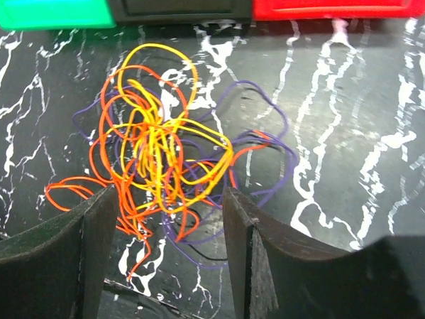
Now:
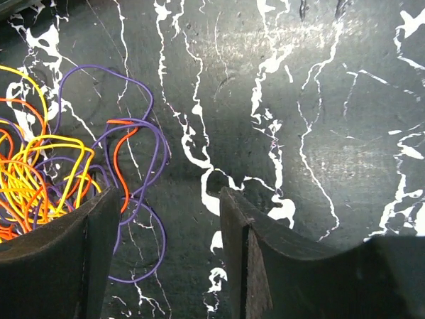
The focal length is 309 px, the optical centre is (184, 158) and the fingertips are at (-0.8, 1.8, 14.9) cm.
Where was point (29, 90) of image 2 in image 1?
[184, 80]
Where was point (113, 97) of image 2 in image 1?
[253, 114]
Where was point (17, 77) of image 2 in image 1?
[180, 67]
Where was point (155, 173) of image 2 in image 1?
[262, 186]
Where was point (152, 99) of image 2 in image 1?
[285, 128]
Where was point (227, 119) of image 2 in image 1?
[340, 167]
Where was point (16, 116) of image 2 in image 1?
[162, 95]
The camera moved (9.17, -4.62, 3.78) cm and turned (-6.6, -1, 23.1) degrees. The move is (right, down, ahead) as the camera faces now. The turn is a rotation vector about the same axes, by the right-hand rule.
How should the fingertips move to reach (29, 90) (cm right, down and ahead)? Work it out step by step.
In image 1: (184, 80)
Lens distortion: small
Without the rotation = (184, 80) rotated by (6.6, 1, -23.1) degrees = (150, 47)
Shift in x = 150 - 29 = 121 px
Pixels from centre = 150 - 184 = -34 px
Depth = (focal length · move right - pixels from centre · move ahead) / shift = (309 · 9.17 - (-34) · 3.78) / 121 = (2833.53 - (-128.52)) / 121 = 2962.05 / 121 = 24.5 cm
Right of the camera = (x - centre x) · depth / focal length = (29 - 184) · 24.5 / 309 = -12.3 cm
Down from the camera = (y - centre y) · depth / focal length = (90 - 158) · 24.5 / 309 = -5.4 cm
From the fingertips = (right, down, depth) - fingertips = (-12.3, -5.4, 24.5) - (-0.8, 1.8, 14.9) = (-11.5, -7.2, 9.6) cm
Between the fingers? no
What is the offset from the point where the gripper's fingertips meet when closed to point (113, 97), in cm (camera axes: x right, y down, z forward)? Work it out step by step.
In image 1: (253, 114)
Lens distortion: small
Without the rotation = (253, 114) rotated by (6.6, 1, -23.1) degrees = (230, 52)
Shift in x = 230 - 113 = 117 px
Pixels from centre = 230 - 184 = 46 px
Depth = (focal length · move right - pixels from centre · move ahead) / shift = (309 · 9.17 - 46 · 3.78) / 117 = (2833.53 - 173.88) / 117 = 2659.65 / 117 = 22.7 cm
Right of the camera = (x - centre x) · depth / focal length = (113 - 184) · 22.7 / 309 = -5.2 cm
Down from the camera = (y - centre y) · depth / focal length = (97 - 158) · 22.7 / 309 = -4.5 cm
From the fingertips = (right, down, depth) - fingertips = (-5.2, -4.5, 22.7) - (-0.8, 1.8, 14.9) = (-4.4, -6.3, 7.8) cm
Between the fingers? no
